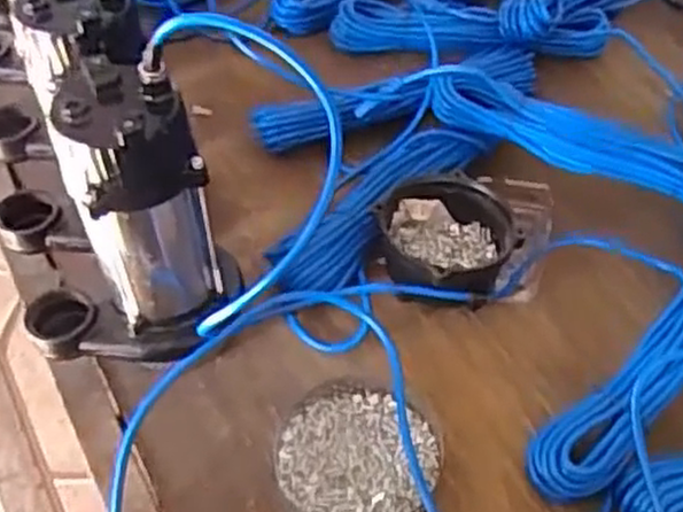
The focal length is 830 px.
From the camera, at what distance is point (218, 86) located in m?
1.03

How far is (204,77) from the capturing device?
1.03 metres

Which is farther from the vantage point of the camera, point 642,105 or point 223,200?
point 642,105

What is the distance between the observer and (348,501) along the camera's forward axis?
659 mm

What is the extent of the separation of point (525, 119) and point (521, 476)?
363mm

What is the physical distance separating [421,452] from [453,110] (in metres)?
0.38

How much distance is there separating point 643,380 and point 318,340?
295 millimetres

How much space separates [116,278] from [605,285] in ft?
1.53

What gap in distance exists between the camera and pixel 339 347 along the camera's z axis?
767mm

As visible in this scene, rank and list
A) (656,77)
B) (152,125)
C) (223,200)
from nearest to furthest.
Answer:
(152,125) < (223,200) < (656,77)

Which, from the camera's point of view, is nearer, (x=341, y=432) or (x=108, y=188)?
(x=108, y=188)

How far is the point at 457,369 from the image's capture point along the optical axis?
2.504 feet

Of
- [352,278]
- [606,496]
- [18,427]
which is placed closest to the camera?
[606,496]

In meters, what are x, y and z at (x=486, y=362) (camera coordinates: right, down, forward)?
(0.135, 0.099, 0.764)

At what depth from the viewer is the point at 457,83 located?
2.843 feet

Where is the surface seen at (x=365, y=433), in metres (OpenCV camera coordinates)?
(0.021, 0.148, 0.696)

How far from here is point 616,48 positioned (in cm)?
103.8

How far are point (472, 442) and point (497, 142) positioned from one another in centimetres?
32.9

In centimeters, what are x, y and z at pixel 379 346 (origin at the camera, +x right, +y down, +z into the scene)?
(3.6, 8.2, 75.9)

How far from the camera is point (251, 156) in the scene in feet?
3.10

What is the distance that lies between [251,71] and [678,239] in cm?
53.7

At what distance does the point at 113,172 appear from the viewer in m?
0.58

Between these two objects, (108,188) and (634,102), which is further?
(634,102)
